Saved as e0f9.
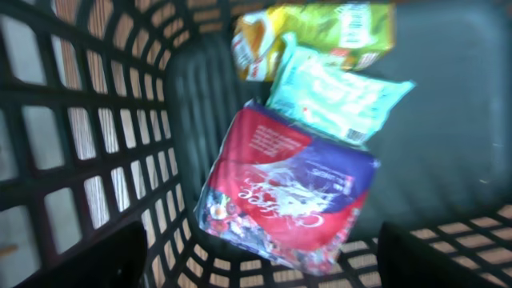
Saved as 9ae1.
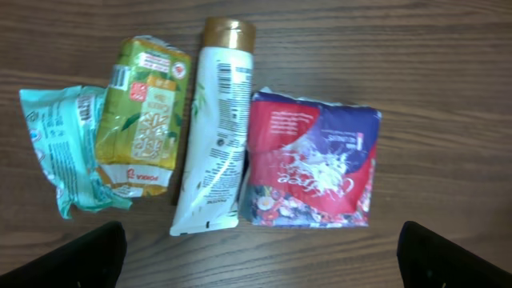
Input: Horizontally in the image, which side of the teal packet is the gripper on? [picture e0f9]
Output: left
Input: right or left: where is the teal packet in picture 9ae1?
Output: left
